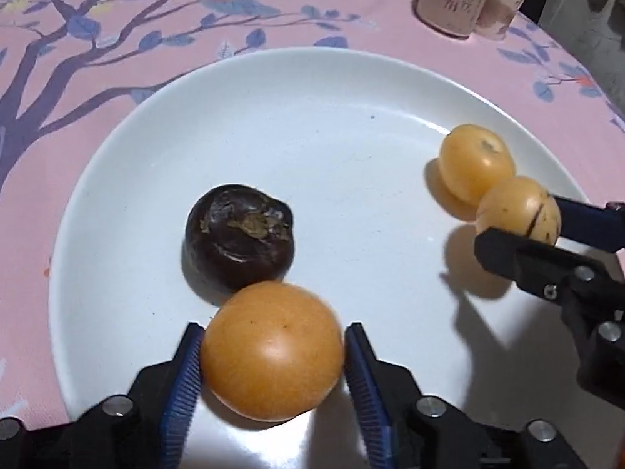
(1) how far is the dark fruit at [239, 237] from the orange fruit at [272, 359] in real life
Say it as you would aloud.
Solution: forty-six millimetres
(2) Tell me how wide the dark fruit at [239, 237] is. Say it as you would aloud.
Solution: thirty-nine millimetres
(3) checking depth order, the orange fruit at [272, 359] or the dark fruit at [239, 237] nearer the camera?
Solution: the orange fruit
